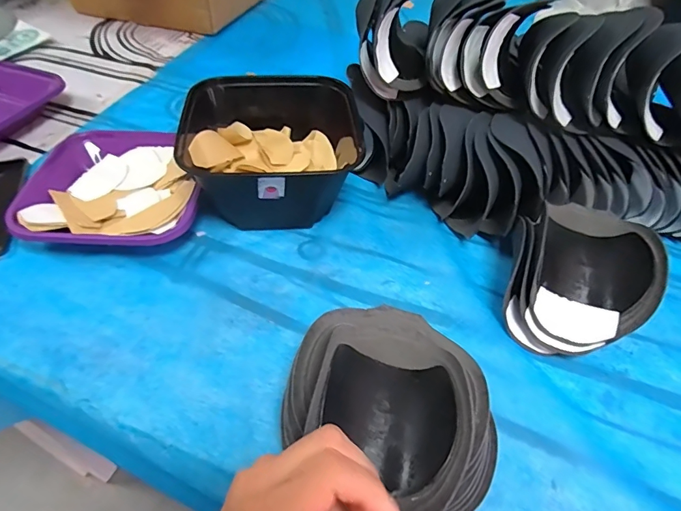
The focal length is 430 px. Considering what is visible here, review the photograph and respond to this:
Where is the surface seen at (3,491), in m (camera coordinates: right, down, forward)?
(-0.797, 0.557, 0.984)

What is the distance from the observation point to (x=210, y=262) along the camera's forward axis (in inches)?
17.45

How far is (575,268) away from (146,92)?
26.00 inches

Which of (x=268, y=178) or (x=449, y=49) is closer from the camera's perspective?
(x=268, y=178)

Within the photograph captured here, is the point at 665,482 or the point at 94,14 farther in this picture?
the point at 94,14

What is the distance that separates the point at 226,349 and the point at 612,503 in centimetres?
31.2

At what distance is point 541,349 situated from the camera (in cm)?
39.5

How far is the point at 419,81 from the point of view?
491mm

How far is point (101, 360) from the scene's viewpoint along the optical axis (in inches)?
14.19

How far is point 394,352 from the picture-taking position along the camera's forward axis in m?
0.351

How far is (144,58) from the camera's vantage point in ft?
2.478

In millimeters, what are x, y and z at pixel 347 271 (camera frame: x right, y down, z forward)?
(6, 16, 444)

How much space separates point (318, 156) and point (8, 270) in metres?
0.338

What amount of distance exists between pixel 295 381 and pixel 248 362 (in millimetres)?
80

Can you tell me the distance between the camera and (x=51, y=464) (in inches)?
38.43

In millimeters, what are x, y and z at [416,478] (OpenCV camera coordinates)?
(48, 142, 278)

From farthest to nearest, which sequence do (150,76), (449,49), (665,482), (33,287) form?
(150,76)
(449,49)
(33,287)
(665,482)

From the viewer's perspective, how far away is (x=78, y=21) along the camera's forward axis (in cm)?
86.2

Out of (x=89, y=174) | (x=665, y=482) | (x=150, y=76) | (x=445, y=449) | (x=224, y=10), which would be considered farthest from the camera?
(x=224, y=10)

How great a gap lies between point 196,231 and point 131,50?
519 mm

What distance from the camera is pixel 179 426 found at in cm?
32.9

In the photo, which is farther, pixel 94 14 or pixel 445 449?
pixel 94 14

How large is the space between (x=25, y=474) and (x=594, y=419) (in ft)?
3.955
